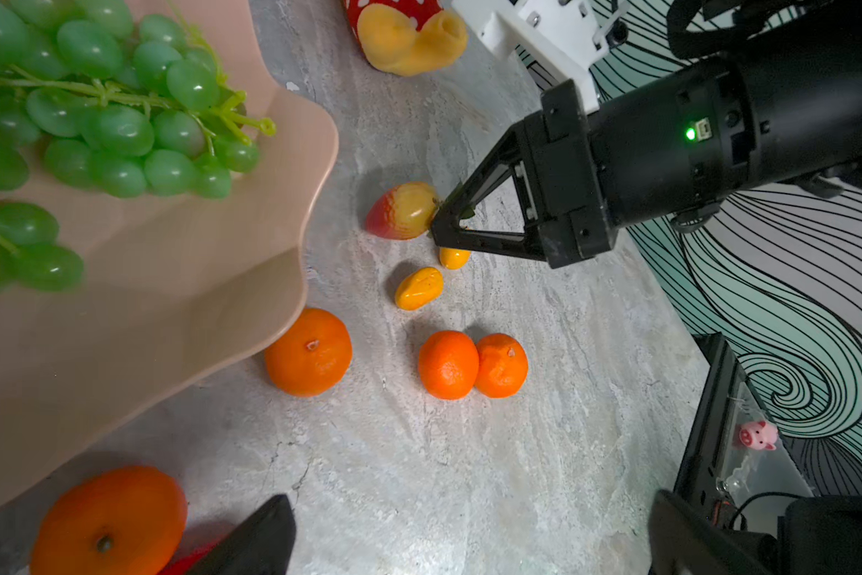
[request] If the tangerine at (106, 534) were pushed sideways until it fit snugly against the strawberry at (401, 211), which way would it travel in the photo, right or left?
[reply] right
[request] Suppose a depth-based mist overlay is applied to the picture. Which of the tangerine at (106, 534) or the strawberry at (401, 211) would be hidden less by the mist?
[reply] the tangerine
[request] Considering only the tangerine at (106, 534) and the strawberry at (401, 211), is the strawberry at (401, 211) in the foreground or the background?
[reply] the background
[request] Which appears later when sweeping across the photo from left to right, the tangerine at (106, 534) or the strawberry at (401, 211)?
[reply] the strawberry
